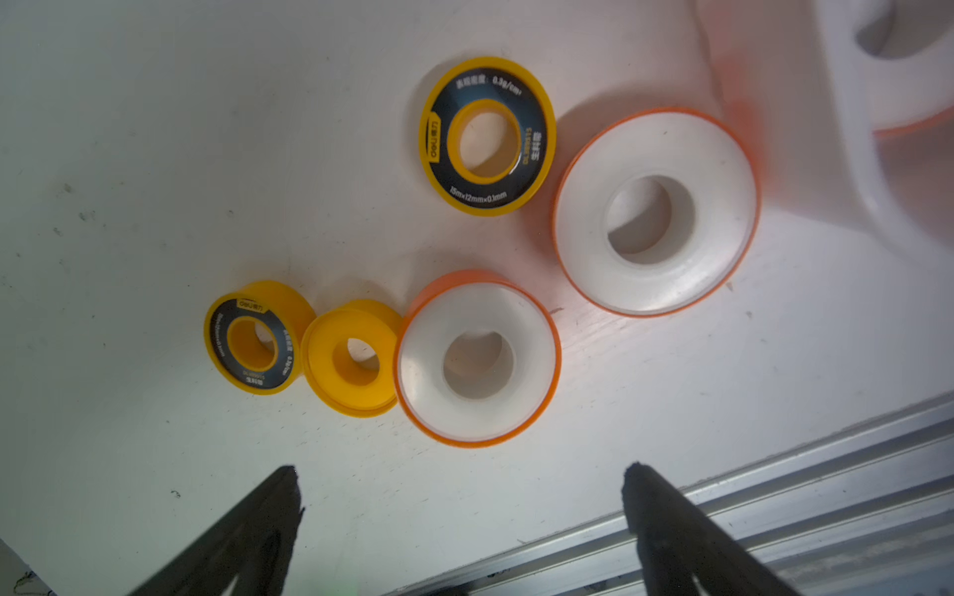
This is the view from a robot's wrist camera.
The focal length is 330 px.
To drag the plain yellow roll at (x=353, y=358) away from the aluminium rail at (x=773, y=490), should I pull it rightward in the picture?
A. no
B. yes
A.
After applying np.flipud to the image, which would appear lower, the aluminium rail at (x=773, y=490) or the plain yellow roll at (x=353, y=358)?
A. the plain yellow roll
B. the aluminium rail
A.
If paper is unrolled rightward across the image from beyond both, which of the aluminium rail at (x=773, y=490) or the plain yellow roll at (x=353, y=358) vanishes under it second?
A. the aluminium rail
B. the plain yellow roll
A.
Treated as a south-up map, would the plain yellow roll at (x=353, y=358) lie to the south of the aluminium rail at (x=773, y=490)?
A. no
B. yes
B.
